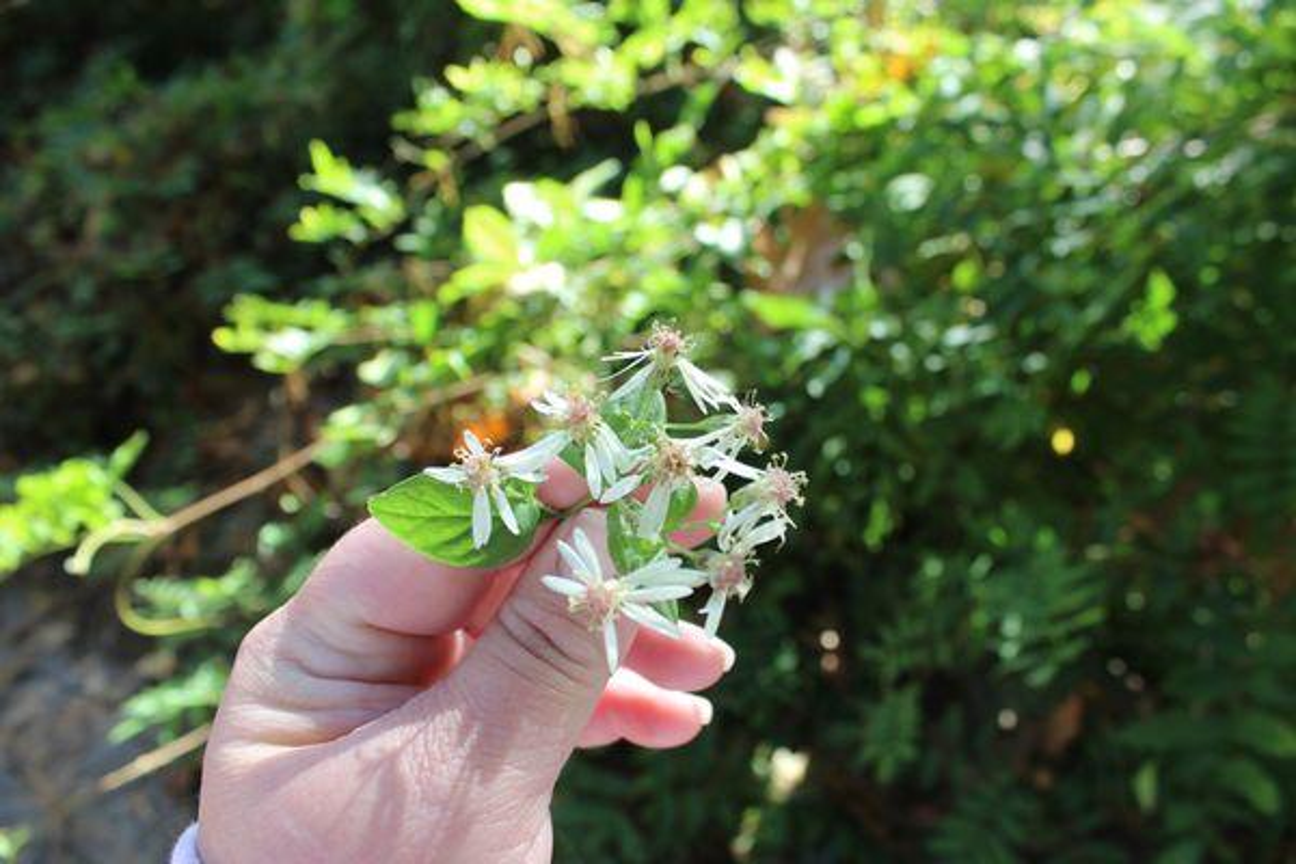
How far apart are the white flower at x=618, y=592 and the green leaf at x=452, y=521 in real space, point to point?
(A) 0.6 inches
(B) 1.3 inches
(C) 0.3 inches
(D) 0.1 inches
B
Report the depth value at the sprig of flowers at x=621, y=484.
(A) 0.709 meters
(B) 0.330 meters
B
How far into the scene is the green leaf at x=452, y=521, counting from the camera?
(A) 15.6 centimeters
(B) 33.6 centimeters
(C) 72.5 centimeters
B
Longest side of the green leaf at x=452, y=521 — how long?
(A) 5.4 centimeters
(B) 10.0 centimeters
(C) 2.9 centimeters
C
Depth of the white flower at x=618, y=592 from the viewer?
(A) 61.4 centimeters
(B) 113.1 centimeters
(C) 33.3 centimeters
C
